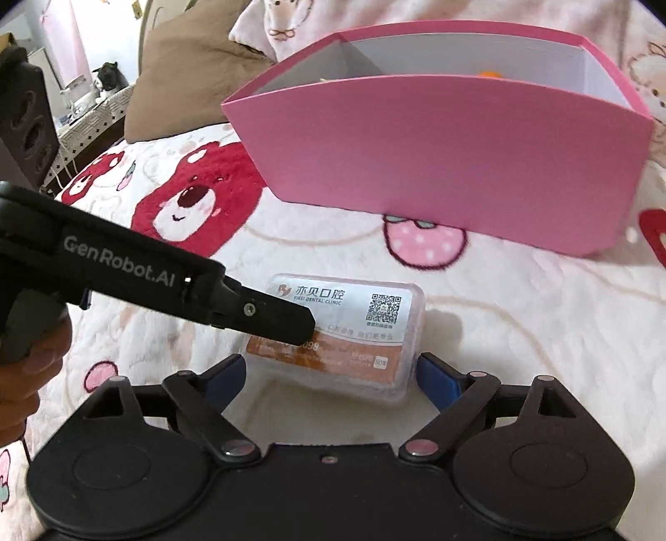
Question: Where along the depth axis is the bedside stand, counting from the camera (m)?
Answer: The camera is 0.846 m from the bedside stand.

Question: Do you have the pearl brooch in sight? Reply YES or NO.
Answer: NO

Question: How far back from the lens is the point at (351, 138) (m)?
Answer: Somewhere near 0.169 m.

Question: Tell me how far into the scene the point at (565, 122) sits, measured from the camera. In m, please.
Answer: That's 0.092 m.

Question: Can you see a pink box? Reply YES or NO.
Answer: YES

